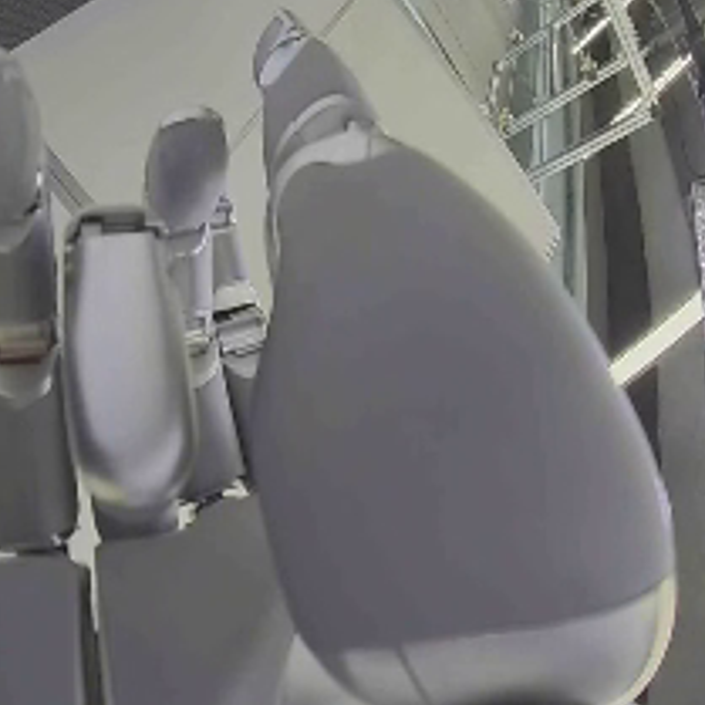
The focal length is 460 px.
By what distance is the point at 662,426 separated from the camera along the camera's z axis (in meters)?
2.186

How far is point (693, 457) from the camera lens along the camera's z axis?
78.59 inches

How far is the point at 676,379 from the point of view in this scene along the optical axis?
7.187 feet

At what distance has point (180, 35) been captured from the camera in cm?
84.6

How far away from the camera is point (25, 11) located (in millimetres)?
263
